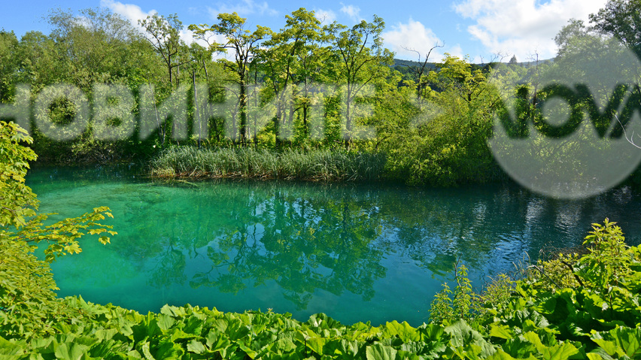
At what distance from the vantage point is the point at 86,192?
12440 millimetres

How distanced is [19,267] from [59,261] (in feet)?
17.7

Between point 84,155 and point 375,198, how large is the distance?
18.1 meters

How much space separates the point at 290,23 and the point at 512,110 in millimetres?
10831

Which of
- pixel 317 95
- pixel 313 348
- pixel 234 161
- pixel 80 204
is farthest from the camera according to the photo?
pixel 317 95

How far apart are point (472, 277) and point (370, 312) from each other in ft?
6.44

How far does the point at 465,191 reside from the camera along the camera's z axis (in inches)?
521

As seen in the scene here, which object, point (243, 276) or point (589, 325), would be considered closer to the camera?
point (589, 325)

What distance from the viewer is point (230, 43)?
59.2ft

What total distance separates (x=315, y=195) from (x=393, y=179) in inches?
160

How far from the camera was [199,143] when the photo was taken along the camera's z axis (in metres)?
20.1

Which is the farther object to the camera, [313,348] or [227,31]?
[227,31]

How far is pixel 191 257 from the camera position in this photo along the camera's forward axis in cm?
685

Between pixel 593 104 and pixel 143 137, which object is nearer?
pixel 593 104

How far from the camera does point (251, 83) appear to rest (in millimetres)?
21915

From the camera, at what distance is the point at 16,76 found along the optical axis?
830 inches

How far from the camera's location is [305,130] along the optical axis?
1973cm

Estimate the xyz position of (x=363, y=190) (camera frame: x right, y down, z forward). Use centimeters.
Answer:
(155, 39, 1343)

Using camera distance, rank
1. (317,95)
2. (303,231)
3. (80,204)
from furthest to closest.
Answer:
(317,95) → (80,204) → (303,231)

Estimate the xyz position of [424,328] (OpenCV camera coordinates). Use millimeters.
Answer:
(471, 670, 1651)

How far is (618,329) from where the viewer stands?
4.14ft

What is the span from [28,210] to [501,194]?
13.1 meters

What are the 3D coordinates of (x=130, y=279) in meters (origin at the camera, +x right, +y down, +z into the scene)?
(-3.01, 1.58, 5.81)
